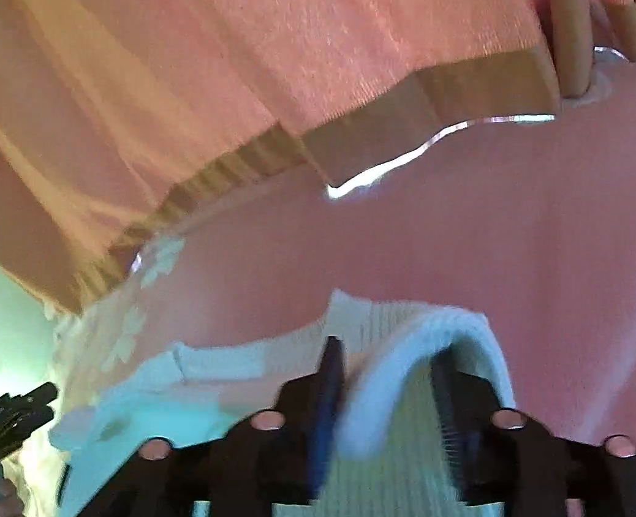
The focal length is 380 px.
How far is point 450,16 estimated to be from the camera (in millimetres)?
247

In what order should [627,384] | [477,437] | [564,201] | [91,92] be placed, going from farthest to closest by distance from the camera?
[91,92]
[564,201]
[627,384]
[477,437]

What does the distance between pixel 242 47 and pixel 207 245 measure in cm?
29.5

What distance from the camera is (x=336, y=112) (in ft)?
1.079

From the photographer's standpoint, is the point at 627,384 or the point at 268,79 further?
the point at 268,79

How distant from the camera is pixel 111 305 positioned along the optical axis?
62.3 cm

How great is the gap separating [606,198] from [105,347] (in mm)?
688

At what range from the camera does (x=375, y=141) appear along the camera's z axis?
0.351 metres

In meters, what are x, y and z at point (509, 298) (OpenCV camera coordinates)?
(0.121, 0.026, 0.220)

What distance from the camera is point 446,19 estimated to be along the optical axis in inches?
9.85

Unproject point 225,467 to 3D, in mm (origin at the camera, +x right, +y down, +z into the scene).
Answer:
(-20, 42, 68)

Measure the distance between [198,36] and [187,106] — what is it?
8.9cm

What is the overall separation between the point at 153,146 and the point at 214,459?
462 millimetres

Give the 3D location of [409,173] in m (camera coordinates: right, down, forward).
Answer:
(0.087, -0.083, 0.353)

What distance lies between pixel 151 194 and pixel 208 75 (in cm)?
22.4

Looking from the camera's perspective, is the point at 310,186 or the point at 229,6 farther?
the point at 310,186

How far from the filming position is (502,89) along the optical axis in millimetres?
288

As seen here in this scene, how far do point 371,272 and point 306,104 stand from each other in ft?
0.528

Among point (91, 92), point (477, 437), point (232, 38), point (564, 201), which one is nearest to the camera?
point (477, 437)

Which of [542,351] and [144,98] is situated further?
[144,98]

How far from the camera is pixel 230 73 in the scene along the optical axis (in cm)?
36.9

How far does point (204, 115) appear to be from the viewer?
1.349ft

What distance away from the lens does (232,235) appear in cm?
48.7
